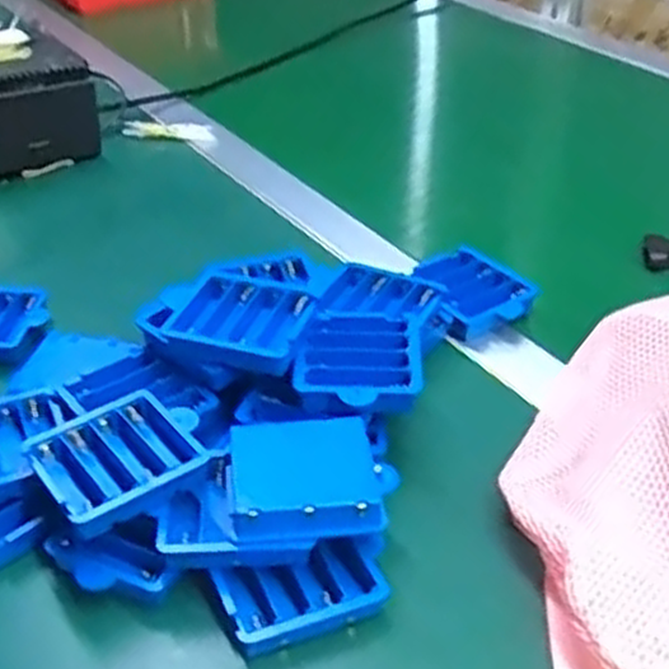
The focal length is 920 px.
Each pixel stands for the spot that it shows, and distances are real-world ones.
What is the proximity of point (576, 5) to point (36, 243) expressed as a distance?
62.0 centimetres

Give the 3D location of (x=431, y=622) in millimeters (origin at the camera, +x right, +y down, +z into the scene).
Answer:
(43, 128, 408)

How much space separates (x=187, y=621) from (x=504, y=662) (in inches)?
5.45

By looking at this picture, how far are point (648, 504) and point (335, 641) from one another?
0.15m

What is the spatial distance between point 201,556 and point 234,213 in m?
0.38

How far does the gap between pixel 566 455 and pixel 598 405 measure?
0.04 metres

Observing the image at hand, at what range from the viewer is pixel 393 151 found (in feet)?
3.94

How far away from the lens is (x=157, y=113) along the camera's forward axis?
85.6 centimetres

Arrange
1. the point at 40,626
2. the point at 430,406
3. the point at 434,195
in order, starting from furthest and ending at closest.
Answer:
the point at 434,195 → the point at 430,406 → the point at 40,626

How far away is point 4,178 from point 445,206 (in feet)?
2.41

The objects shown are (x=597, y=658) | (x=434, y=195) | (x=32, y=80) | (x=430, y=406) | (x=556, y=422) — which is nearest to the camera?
(x=597, y=658)

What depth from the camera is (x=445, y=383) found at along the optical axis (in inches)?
21.62

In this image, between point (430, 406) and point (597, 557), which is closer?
point (597, 557)

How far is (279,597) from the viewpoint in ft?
1.32

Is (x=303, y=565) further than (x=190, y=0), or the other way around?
(x=190, y=0)

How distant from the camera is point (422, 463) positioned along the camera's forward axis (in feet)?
1.63

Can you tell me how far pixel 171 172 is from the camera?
0.73 m

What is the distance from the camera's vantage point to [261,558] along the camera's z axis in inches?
15.68

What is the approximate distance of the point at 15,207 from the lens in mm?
719

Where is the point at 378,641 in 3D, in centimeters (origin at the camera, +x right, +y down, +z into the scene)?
(1.9, 13.4, 39.9)

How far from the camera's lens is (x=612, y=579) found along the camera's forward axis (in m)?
0.38

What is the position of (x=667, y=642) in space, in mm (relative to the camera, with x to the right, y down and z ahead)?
(129, 120, 363)

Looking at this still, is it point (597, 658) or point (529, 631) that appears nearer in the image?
point (597, 658)
